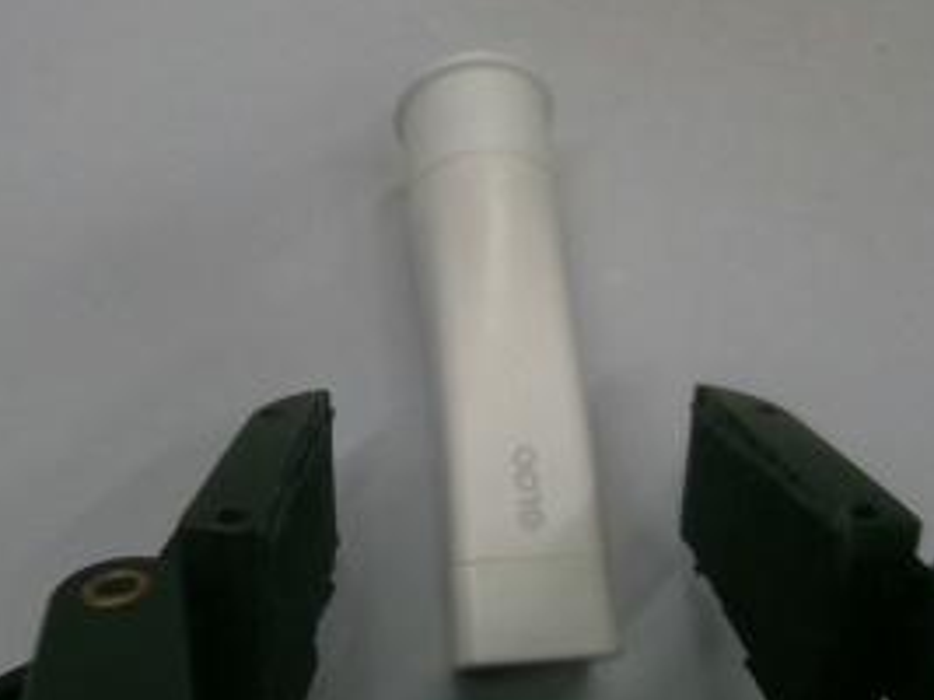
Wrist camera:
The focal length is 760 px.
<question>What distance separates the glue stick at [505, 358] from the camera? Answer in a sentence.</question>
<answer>The depth of the glue stick at [505, 358] is 102 mm.</answer>
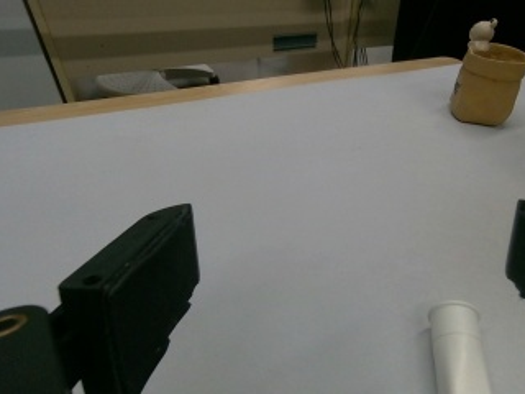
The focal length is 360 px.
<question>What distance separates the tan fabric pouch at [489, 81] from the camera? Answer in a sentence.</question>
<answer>The depth of the tan fabric pouch at [489, 81] is 387 mm.</answer>
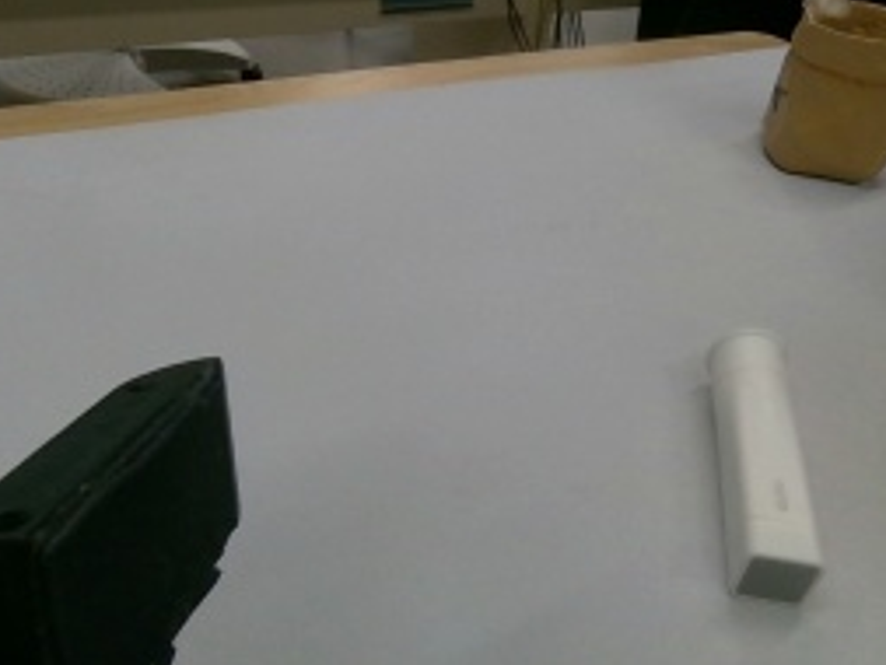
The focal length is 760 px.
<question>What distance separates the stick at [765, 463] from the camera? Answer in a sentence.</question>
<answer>The depth of the stick at [765, 463] is 212 mm.</answer>
